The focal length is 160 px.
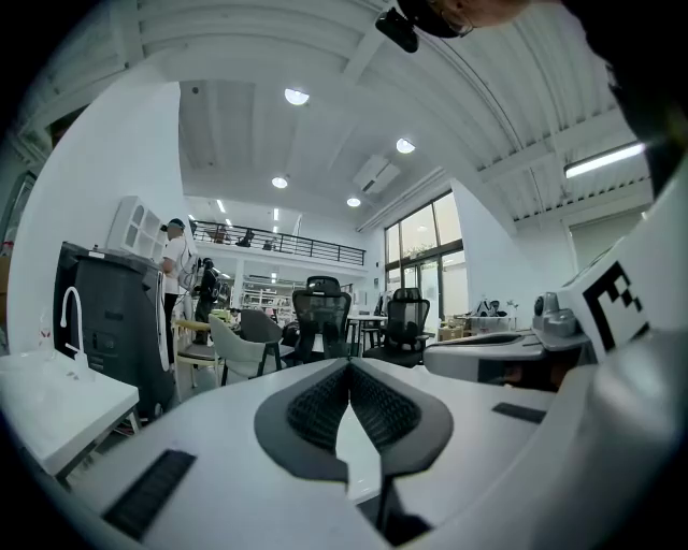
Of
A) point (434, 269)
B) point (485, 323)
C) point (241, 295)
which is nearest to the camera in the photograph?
point (485, 323)

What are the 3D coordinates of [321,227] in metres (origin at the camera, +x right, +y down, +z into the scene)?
(-1.021, -2.133, 6.790)

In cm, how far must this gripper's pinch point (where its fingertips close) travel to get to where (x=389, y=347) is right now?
186.2

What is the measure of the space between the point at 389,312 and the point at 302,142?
5463mm

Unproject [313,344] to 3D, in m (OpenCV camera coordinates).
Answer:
(-0.274, 0.576, 1.306)

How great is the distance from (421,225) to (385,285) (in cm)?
256.8

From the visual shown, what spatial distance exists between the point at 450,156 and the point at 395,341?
210.2cm

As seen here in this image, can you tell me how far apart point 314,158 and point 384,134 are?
93.51 inches

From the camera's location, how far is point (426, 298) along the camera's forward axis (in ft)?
15.06

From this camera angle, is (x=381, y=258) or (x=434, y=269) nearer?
(x=434, y=269)

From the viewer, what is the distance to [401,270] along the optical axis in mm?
5548

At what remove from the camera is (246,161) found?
4.54m

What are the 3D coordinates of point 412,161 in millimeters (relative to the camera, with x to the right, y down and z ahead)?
(2112, -3662, 4326)

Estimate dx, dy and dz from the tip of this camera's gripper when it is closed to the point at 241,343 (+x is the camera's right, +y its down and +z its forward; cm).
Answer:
(-62.5, 34.2, 71.8)

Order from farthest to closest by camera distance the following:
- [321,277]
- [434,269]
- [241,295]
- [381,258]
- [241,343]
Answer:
[381,258] → [241,295] → [434,269] → [321,277] → [241,343]

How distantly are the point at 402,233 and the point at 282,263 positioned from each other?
180.75 inches

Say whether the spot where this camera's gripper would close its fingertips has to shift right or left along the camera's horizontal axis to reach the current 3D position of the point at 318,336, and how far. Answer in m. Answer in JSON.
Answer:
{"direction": "left", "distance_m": 0.236}

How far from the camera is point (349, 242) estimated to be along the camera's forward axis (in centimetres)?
707.0

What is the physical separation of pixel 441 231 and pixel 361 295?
12.804 feet

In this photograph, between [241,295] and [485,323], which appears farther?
[241,295]

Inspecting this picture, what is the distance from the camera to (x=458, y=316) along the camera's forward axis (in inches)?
119.38

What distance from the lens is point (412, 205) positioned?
202.62 inches

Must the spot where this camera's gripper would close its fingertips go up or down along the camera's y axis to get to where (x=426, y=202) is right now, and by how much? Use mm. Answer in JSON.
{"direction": "up", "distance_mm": 2553}

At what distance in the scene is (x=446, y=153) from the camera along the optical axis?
4.099ft

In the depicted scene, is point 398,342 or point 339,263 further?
point 339,263

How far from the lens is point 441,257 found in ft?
14.02

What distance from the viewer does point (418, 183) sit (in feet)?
13.94
